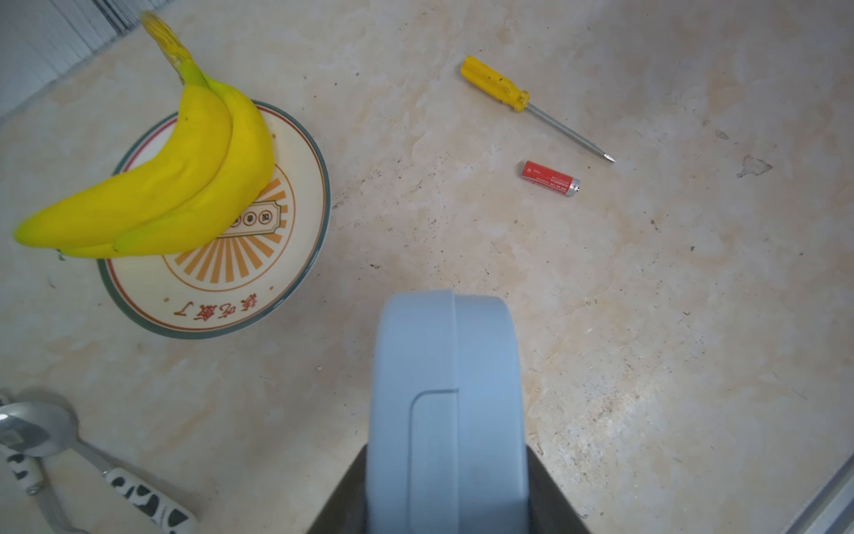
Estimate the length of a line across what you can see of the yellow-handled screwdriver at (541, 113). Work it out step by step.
True size: about 15.7 cm
Opposite edges: (463, 64), (615, 160)
Size in pixels = sqrt((615 - 463)^2 + (160 - 64)^2) = 180 px
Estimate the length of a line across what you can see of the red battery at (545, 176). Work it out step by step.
True size: about 4.7 cm
Opposite edges: (524, 169), (578, 189)
Size in pixels = sqrt((578 - 524)^2 + (189 - 169)^2) = 58 px
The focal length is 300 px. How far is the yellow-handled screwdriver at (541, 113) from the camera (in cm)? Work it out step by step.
Distance from the camera = focal length * true size / size in pixels = 300 * 15.7 / 180 = 26.2 cm
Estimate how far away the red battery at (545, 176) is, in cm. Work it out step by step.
Distance from the camera = focal length * true size / size in pixels = 300 * 4.7 / 58 = 24.3 cm
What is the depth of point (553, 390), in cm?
22.9
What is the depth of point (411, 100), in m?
0.282
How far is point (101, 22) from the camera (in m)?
0.310
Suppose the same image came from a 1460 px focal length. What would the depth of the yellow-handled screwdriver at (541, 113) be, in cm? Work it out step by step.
Distance from the camera = focal length * true size / size in pixels = 1460 * 15.7 / 180 = 127.3 cm
